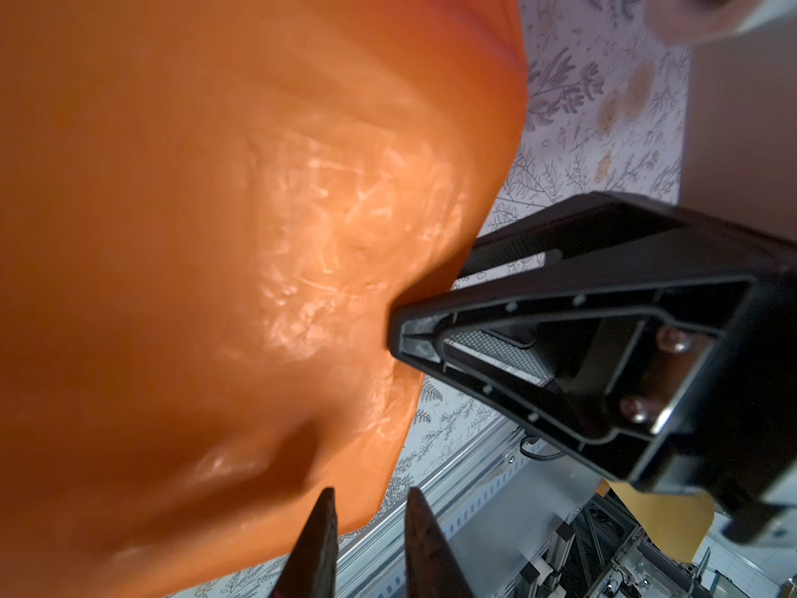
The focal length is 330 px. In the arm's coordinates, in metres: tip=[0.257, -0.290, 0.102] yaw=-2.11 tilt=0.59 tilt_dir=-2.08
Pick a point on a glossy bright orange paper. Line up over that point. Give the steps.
Glossy bright orange paper: pixel (193, 179)
Spot straight below the gripper: (344, 469)
Gap right in the picture ~ -0.027 m
Gap up in the picture ~ 0.082 m
Picture right, in the arm's axes = (cos(yaw), sin(yaw)) = (cos(-2.11), sin(-2.11)) = (-0.513, -0.858)
Picture up, in the arm's axes = (-sin(yaw), cos(yaw)) = (0.858, -0.513)
Move = gap right * picture right + gap up * picture up = -0.027 * (-0.513, -0.858) + 0.082 * (0.858, -0.513) = (0.084, -0.019) m
Goal = tip + move = (0.257, -0.290) + (0.084, -0.019) = (0.341, -0.309) m
Distance to move = sqrt(0.084**2 + (-0.019)**2) = 0.086 m
Already lined up (within 0.02 m)? 0.086 >= 0.02, so no
